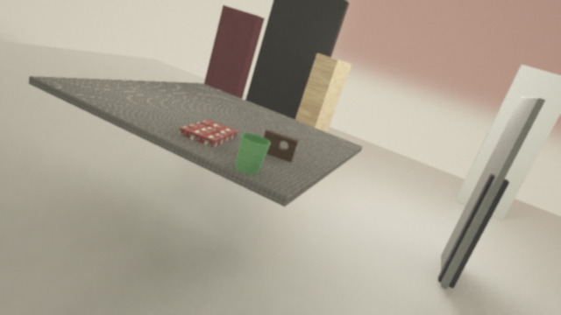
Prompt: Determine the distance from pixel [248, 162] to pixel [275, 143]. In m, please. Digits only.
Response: 0.258

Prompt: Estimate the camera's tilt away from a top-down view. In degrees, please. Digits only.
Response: 73

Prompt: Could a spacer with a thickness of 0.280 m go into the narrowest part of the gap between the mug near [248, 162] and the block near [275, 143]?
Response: nope

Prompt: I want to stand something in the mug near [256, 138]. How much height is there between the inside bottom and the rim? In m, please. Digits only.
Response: 0.097

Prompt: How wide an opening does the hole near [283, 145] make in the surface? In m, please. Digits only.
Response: 0.033

